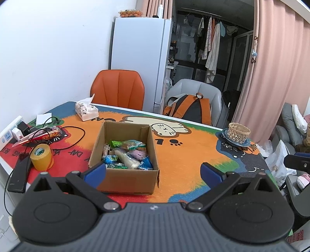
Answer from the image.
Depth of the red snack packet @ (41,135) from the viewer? The red snack packet @ (41,135) sits about 42.4 cm away.
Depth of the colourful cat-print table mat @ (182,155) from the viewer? The colourful cat-print table mat @ (182,155) sits about 51.2 cm away.
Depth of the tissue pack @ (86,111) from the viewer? The tissue pack @ (86,111) sits about 61.9 cm away.
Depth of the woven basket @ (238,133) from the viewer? The woven basket @ (238,133) sits about 56.5 cm away.
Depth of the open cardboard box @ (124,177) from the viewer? The open cardboard box @ (124,177) sits about 29.3 cm away.
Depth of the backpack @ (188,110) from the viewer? The backpack @ (188,110) sits about 101.5 cm away.
